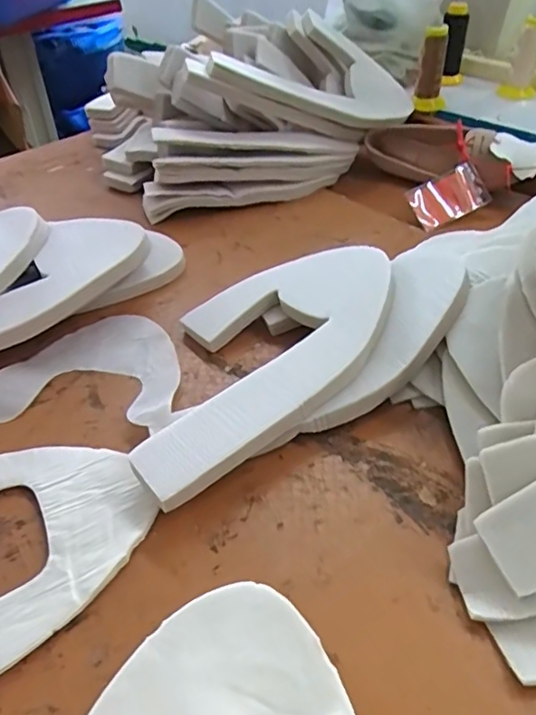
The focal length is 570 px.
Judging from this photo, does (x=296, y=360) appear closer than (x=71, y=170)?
Yes

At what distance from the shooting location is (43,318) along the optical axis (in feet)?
1.840

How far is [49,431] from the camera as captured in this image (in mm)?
505

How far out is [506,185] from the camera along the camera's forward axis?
0.801 meters

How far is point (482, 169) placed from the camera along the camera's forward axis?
2.669 feet

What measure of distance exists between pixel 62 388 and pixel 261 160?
43.5 centimetres

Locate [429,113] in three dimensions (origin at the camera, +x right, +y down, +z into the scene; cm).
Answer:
(25.3, -38.2, 89.4)

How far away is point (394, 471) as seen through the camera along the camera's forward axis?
1.546 ft

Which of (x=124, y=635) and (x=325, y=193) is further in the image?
(x=325, y=193)

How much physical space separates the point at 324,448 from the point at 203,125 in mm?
531

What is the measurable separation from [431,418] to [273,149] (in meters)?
0.473

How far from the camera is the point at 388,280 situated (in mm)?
561

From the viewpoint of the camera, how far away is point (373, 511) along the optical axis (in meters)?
0.444

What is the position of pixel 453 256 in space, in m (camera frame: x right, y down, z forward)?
(0.193, -0.105, 0.596)

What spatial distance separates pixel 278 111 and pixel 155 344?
0.427 meters

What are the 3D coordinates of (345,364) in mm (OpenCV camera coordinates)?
(67, 6, 496)

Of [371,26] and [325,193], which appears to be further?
[371,26]

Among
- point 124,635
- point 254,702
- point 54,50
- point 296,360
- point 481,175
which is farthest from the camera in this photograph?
point 54,50

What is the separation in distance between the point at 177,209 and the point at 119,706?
600 mm

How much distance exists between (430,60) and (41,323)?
0.683 metres

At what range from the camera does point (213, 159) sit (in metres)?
0.788

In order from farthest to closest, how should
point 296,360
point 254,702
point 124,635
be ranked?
point 296,360
point 124,635
point 254,702

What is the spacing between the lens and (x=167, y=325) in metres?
0.615
